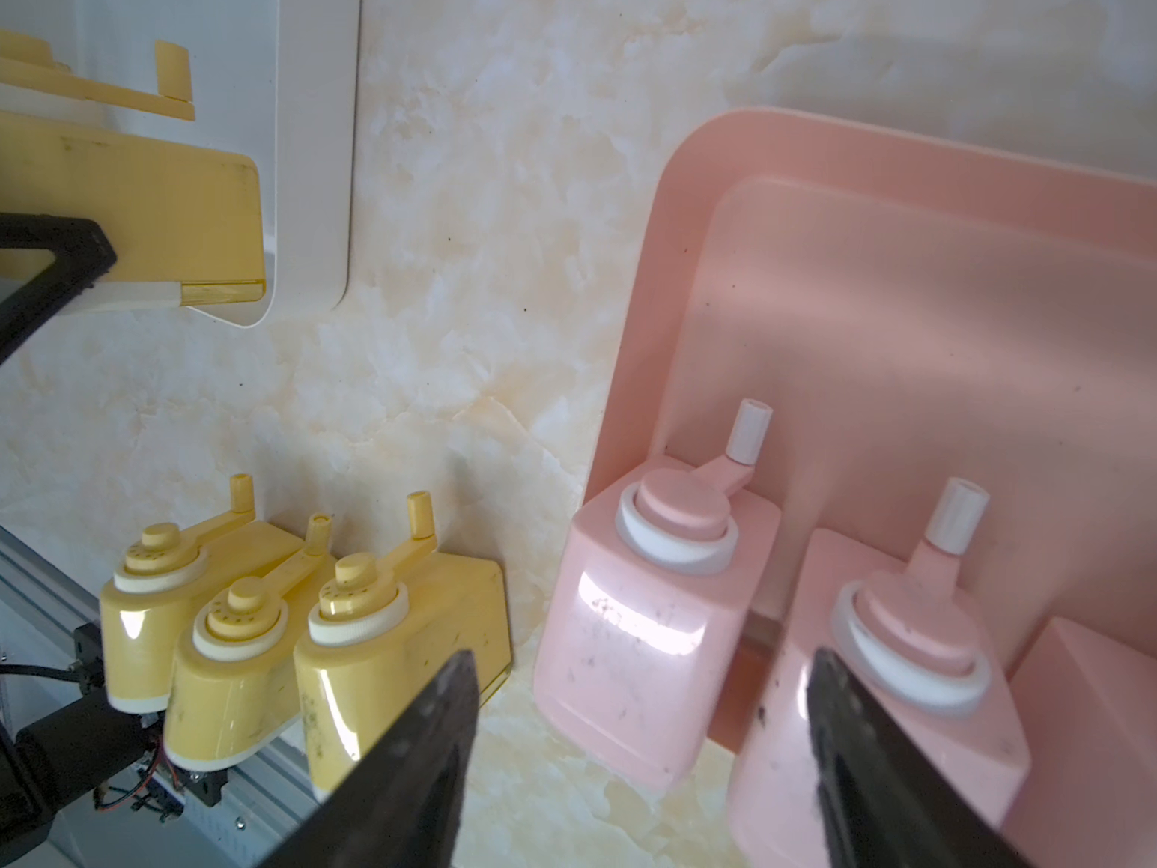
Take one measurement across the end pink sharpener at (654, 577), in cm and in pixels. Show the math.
Real size ≈ 5.1 cm
Edges: (566, 546), (747, 610)
Size in pixels = sqrt((747 - 566)^2 + (610 - 546)^2) = 192 px
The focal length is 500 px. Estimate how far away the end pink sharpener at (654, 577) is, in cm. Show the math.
Distance from the camera = focal length * real size / size in pixels = 500 * 5.1 / 192 = 13.3 cm
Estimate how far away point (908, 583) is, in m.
0.131
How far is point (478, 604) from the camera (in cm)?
23.4
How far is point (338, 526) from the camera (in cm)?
29.7
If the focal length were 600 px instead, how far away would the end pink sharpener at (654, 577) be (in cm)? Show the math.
Distance from the camera = focal length * real size / size in pixels = 600 * 5.1 / 192 = 15.9 cm
